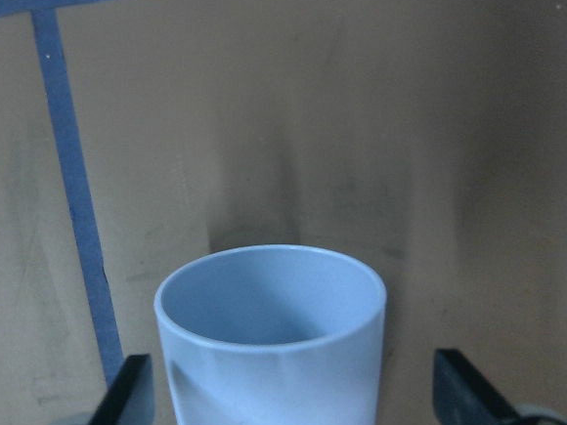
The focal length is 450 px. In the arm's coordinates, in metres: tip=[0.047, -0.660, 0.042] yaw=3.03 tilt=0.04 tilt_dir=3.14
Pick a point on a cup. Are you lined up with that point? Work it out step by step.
Cup: at (270, 328)
Where the gripper would land: (290, 361)
Offset right in the image ≈ -0.005 m
Offset up in the image ≈ -0.002 m
Image right, in the arm's axes = (cos(yaw), sin(yaw)) = (cos(3.03), sin(3.03)) = (-0.994, 0.111)
Image up, in the arm's axes = (-sin(yaw), cos(yaw)) = (-0.111, -0.994)
Move = offset right × image right + offset up × image up = -0.005 × (-0.994, 0.111) + (-0.002) × (-0.111, -0.994) = (0.005, 0.001) m
Target = tip + move = (0.047, -0.660) + (0.005, 0.001) = (0.052, -0.659) m
Distance to move = √(0.005² + 0.001²) = 0.005 m
Lined up (within 0.02 m)? 0.005 < 0.02, so yes
